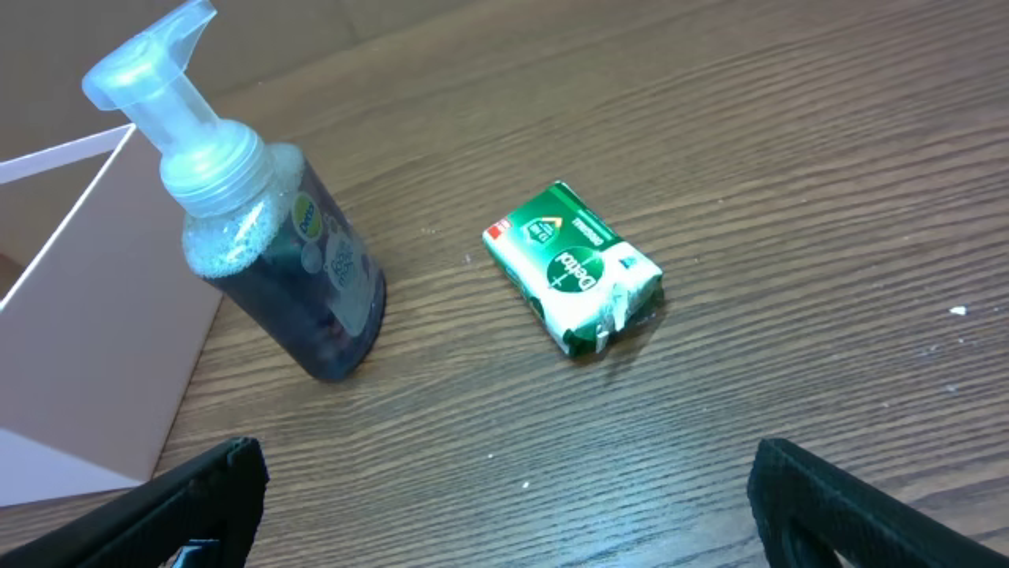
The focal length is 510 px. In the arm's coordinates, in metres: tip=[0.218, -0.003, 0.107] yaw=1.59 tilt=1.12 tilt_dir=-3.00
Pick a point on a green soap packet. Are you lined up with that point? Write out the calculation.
Green soap packet: at (587, 278)
Where the gripper would land if lowered straight down: below the image
Gap right in the image ≈ 0.015 m
Gap up in the image ≈ 0.119 m
Image right, in the arm's axes = (cos(yaw), sin(yaw)) = (cos(1.59), sin(1.59)) = (-0.019, 1.000)
Image up, in the arm's axes = (-sin(yaw), cos(yaw)) = (-1.000, -0.019)
Move = gap right · image right + gap up · image up = 0.015 · (-0.019, 1.000) + 0.119 · (-1.000, -0.019) = (-0.119, 0.013) m
Target = tip + move = (0.218, -0.003) + (-0.119, 0.013) = (0.099, 0.010) m
Distance to move = √((-0.119)² + 0.013²) = 0.120 m
Lined up (within 0.02 m)? 0.120 ≥ 0.02, so no
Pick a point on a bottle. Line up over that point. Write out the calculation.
Bottle: at (271, 242)
Where the gripper would land if lowered straight down: below the image
Gap right in the image ≈ -0.110 m
Gap up in the image ≈ 0.116 m
Image right, in the arm's axes = (cos(yaw), sin(yaw)) = (cos(1.59), sin(1.59)) = (-0.019, 1.000)
Image up, in the arm's axes = (-sin(yaw), cos(yaw)) = (-1.000, -0.019)
Move = gap right · image right + gap up · image up = -0.110 · (-0.019, 1.000) + 0.116 · (-1.000, -0.019) = (-0.114, -0.112) m
Target = tip + move = (0.218, -0.003) + (-0.114, -0.112) = (0.104, -0.115) m
Distance to move = √((-0.114)² + (-0.112)²) = 0.160 m
Lined up already (within 0.02 m)? 0.160 ≥ 0.02, so no
